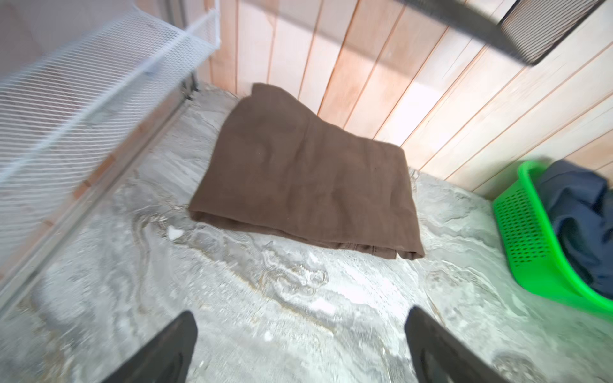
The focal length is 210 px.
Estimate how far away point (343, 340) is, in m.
0.286
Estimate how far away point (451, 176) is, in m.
0.518
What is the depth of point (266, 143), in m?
0.363
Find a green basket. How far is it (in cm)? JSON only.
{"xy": [541, 269], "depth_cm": 35.8}
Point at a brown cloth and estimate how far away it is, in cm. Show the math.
Pixel: (307, 182)
Endpoints: (214, 150), (410, 187)
Size in pixels = √((410 - 214)² + (187 - 150)²) = 199 px
True size ≈ 34.0 cm
Distance = focal length · true size / size in pixels = 210 · 34.0 / 199 = 35.9 cm
